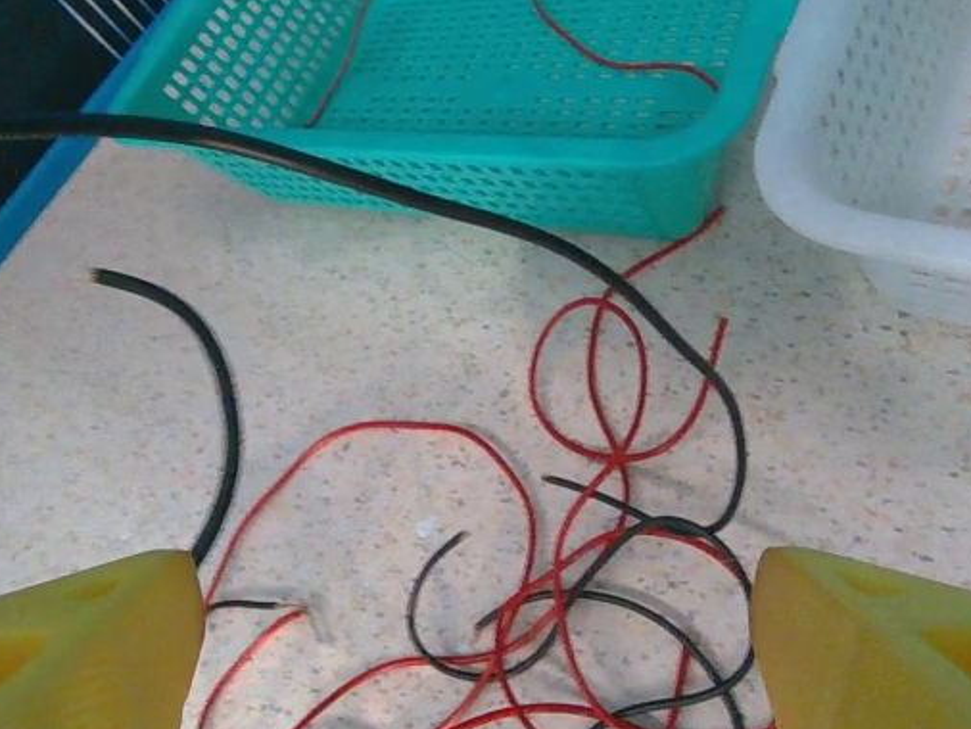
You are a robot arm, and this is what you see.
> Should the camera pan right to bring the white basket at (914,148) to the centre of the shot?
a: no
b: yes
b
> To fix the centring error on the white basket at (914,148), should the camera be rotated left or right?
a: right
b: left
a
